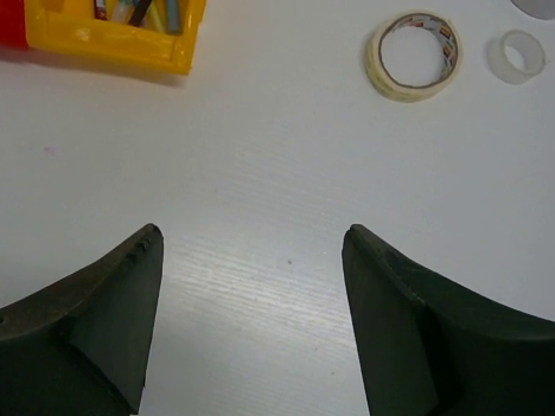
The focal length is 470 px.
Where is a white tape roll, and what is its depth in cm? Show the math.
Location: (520, 40)
Endpoints: (504, 35), (528, 79)
Size in the image = sqrt((528 - 504)^2 + (79 - 35)^2) = 50 px
Real size ≈ 4.8 cm
Depth = focal length * real size / size in the image = 470 * 4.8 / 50 = 45.1 cm
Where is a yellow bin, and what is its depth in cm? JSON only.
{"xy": [61, 25], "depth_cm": 32.7}
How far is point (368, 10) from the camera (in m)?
0.445
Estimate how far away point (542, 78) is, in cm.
46.5
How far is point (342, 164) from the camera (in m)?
0.391
